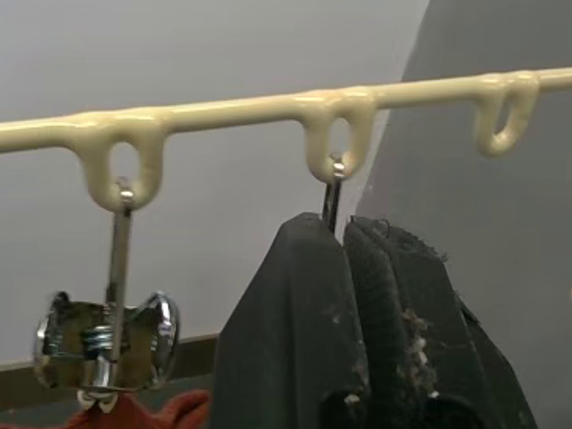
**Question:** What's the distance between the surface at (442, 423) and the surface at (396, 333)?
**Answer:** around 1.1 cm

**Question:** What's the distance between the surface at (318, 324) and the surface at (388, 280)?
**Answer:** around 1.2 cm

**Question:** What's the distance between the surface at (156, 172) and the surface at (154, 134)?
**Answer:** around 0.7 cm

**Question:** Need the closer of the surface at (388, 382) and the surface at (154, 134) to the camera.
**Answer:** the surface at (388, 382)

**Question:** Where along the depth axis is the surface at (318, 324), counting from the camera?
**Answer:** around 6.9 cm

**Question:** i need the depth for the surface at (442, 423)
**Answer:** around 6.4 cm

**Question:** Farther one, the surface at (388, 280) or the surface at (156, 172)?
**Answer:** the surface at (156, 172)

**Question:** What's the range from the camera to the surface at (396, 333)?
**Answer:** around 7.0 cm

